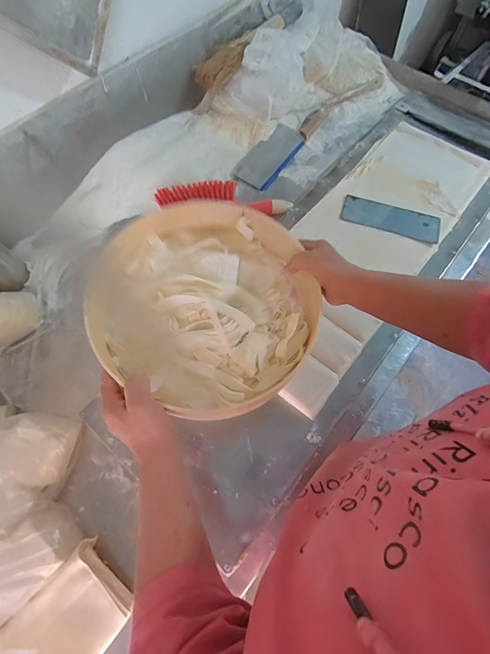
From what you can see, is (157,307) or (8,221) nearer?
(157,307)

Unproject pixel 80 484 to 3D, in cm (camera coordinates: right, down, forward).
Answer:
(-26.9, 25.8, 52.3)

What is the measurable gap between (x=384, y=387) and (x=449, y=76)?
2.26 m

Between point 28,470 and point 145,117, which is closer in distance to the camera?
point 28,470

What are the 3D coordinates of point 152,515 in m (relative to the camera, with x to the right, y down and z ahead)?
(-0.085, 0.173, 0.294)

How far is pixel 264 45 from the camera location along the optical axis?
2.648ft

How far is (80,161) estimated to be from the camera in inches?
28.65

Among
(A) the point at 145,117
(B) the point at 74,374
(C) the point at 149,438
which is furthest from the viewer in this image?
(A) the point at 145,117

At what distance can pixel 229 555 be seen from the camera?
46.9 centimetres

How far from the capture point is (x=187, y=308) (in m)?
0.42

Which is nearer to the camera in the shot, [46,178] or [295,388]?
[295,388]

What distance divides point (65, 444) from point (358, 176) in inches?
31.69

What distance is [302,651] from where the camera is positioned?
0.18 meters

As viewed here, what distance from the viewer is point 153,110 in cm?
78.9

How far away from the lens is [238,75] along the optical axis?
32.41 inches

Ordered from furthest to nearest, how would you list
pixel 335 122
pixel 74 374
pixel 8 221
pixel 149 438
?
pixel 335 122 > pixel 8 221 > pixel 74 374 > pixel 149 438

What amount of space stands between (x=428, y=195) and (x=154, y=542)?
0.82m

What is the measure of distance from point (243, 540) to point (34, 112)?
83.0 cm

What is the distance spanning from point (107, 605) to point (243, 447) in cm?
27.3

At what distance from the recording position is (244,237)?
490 millimetres

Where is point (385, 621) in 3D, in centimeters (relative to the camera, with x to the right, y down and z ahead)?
(7.1, 14.9, 16.1)

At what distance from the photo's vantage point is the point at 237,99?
32.35 inches

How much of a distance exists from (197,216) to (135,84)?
0.47 meters
